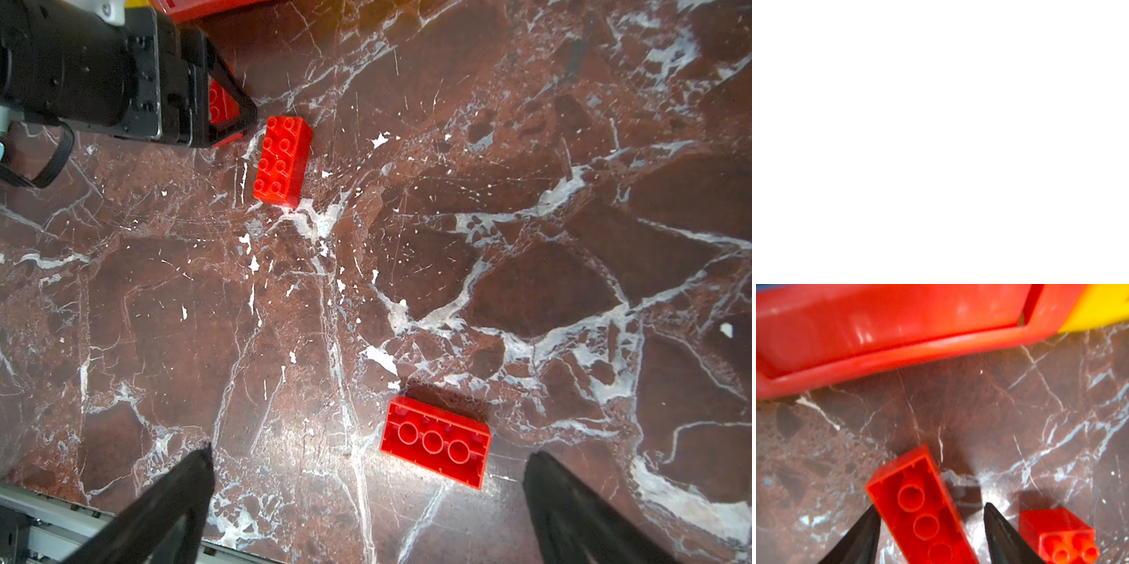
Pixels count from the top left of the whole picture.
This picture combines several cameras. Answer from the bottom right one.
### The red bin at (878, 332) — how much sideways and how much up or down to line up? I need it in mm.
Left: 17 millimetres; up: 90 millimetres.

